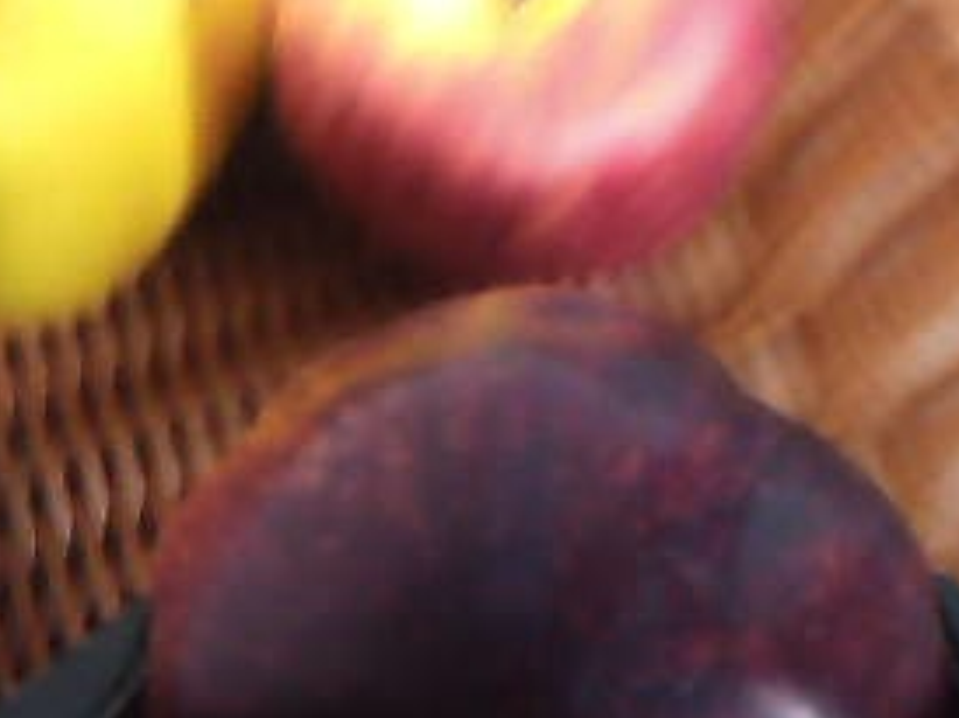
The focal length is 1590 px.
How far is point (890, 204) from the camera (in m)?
0.228
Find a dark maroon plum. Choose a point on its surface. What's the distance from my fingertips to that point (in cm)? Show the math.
Where the fingertips would meet: pixel (563, 633), depth ≈ 12.3 cm
Dark maroon plum: pixel (551, 649), depth ≈ 9.1 cm
Forward = object depth − fingertip depth = 9.1 − 12.3 = -3.2 cm
Right of the fingertips ≈ -0.1 cm
Down from the fingertips ≈ -0.7 cm
Straight-line distance = √(forward² + right² + down²) = √((-3.2)² + (-0.1)² + (-0.7)²) = 3.3 cm
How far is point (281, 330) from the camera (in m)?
0.244
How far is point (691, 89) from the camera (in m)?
0.197
